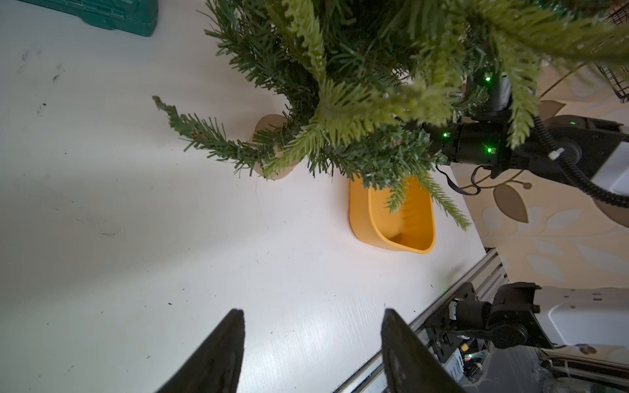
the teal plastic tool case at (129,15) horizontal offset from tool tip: 8.7 inches to the left
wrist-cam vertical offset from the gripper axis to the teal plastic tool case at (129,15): 6.0 inches up
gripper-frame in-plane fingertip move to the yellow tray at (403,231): 7.1 inches to the right / 6.8 inches down
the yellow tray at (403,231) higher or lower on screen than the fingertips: higher
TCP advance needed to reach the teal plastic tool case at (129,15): 10.4 inches
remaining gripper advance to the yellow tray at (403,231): 12.0 inches
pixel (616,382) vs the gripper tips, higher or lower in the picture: lower
